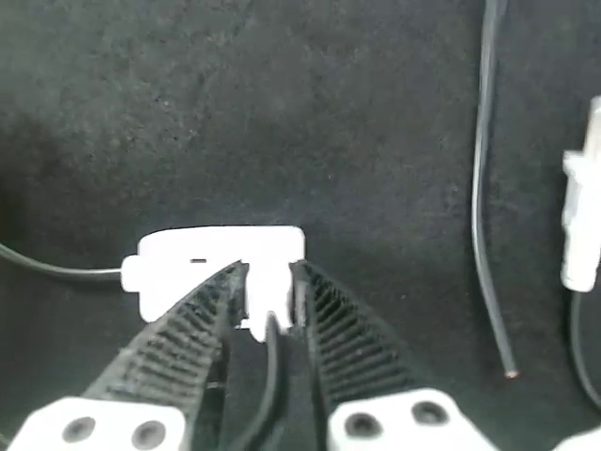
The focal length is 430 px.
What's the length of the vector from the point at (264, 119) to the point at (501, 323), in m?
0.097m
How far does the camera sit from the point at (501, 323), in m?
0.134m
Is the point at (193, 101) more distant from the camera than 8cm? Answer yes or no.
yes
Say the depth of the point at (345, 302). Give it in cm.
10.9cm
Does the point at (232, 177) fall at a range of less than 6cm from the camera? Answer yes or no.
no
